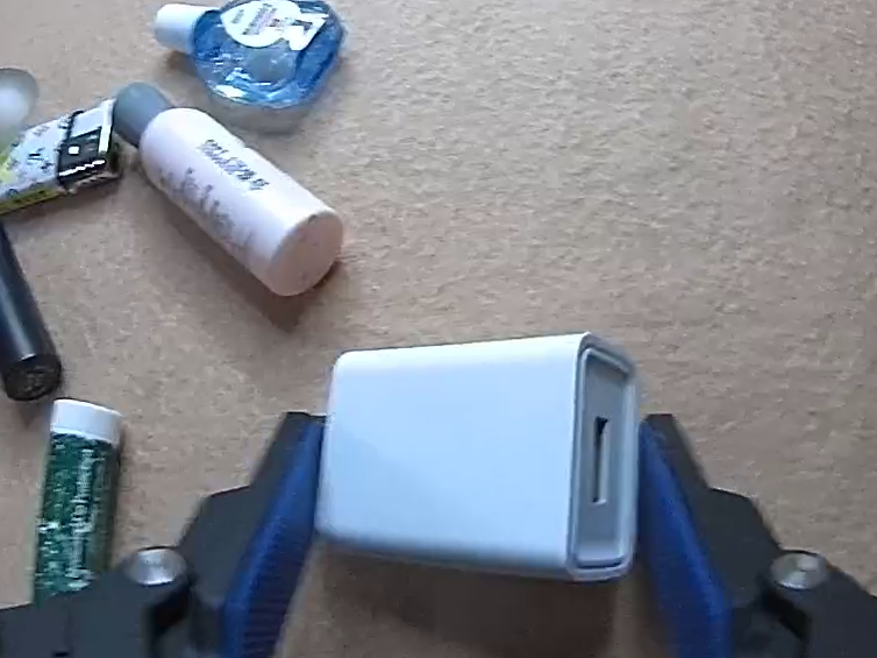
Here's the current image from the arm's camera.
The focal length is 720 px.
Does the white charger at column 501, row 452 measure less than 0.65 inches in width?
Nope.
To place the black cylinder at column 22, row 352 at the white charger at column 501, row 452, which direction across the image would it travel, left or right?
Right.
